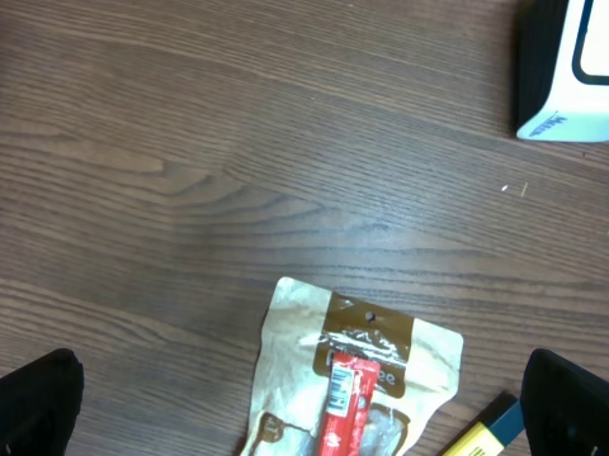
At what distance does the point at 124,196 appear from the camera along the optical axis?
324 millimetres

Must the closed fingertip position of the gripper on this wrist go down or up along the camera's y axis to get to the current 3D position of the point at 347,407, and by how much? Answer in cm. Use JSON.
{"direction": "down", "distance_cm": 9.2}

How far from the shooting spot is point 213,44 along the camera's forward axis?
333mm

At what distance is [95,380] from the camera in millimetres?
317

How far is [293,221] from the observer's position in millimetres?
330

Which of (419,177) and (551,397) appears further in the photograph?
(419,177)

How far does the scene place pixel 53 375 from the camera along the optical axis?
0.081m

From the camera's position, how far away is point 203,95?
1.085 ft

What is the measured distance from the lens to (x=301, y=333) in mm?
311

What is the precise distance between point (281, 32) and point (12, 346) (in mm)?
330

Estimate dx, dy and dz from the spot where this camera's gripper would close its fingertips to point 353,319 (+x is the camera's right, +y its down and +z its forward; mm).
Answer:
(40, 37, 225)

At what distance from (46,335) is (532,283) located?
0.390m

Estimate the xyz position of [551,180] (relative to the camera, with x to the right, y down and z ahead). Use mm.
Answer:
(203, -39, 341)

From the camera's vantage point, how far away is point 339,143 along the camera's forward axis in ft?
1.096

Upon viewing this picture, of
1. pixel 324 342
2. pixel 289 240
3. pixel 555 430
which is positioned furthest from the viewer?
pixel 289 240

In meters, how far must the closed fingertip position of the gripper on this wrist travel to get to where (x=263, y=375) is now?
0.235

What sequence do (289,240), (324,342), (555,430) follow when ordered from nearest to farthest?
(555,430) → (324,342) → (289,240)

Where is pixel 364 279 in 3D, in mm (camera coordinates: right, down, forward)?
(48, 41, 330)

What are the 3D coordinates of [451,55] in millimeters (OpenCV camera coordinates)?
(121, -144, 342)

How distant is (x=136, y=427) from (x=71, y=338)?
0.282 feet

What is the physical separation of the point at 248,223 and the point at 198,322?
0.087m

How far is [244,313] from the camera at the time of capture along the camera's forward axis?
12.77 inches

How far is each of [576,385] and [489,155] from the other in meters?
0.298

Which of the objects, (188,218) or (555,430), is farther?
(188,218)

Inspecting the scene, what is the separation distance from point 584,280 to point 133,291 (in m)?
0.364

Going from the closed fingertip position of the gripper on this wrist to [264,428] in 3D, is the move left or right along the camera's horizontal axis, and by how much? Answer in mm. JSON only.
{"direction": "left", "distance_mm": 28}
